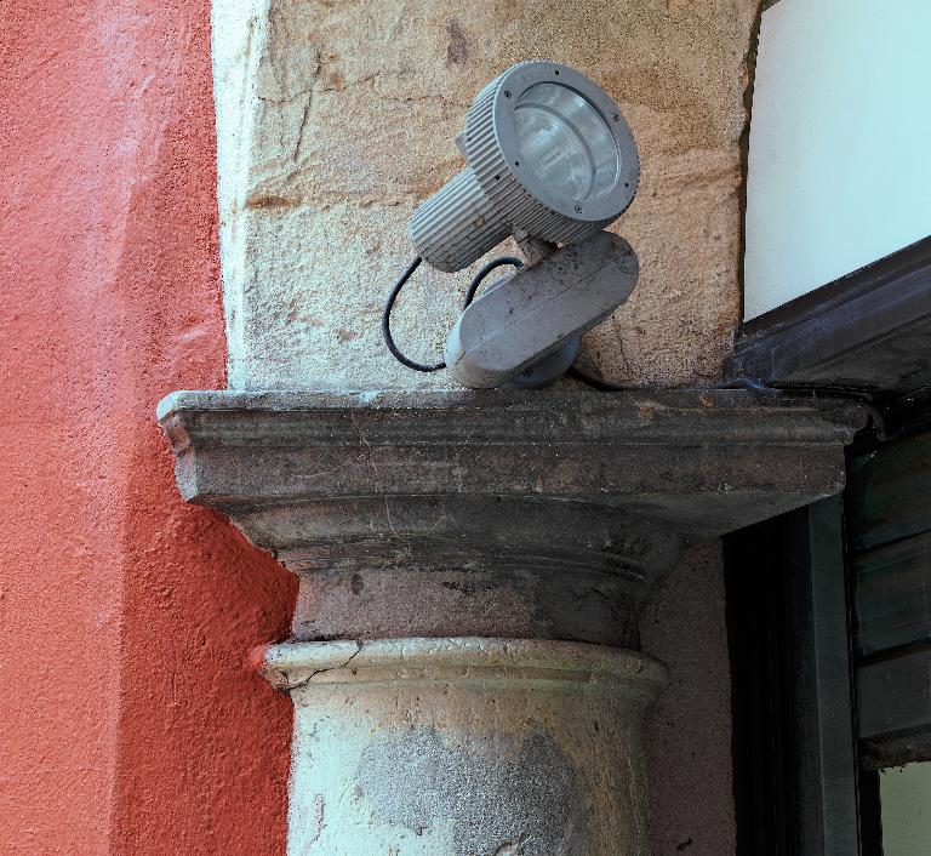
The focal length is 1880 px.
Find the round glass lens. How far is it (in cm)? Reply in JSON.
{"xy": [566, 142], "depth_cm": 193.1}
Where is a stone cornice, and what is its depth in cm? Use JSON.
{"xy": [517, 449], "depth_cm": 209.6}
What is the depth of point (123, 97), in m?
2.42
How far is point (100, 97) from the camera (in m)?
2.45
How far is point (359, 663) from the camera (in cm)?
214.6
